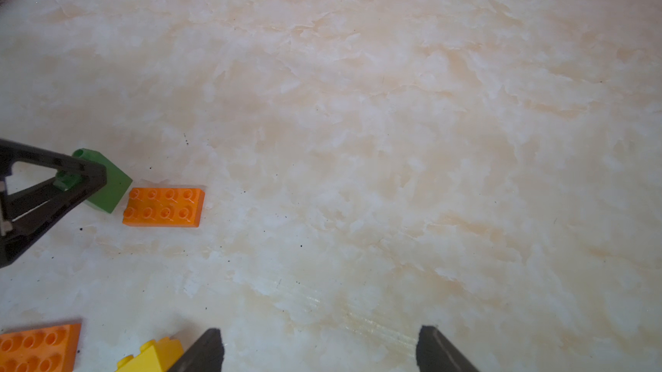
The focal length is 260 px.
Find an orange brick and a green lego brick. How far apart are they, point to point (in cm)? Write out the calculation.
Orange brick: pixel (158, 207), depth ≈ 22.7 cm
Green lego brick: pixel (105, 200), depth ≈ 20.1 cm
Difference in the image plane ≈ 2.7 cm
Depth difference = 22.7 - 20.1 = 2.6 cm
Total distance = sqrt(difference in the image plane^2 + depth difference^2) = sqrt(2.7^2 + 2.6^2) = 3.7 cm
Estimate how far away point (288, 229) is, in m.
0.23
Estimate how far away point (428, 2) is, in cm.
32.5
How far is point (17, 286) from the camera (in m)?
0.22
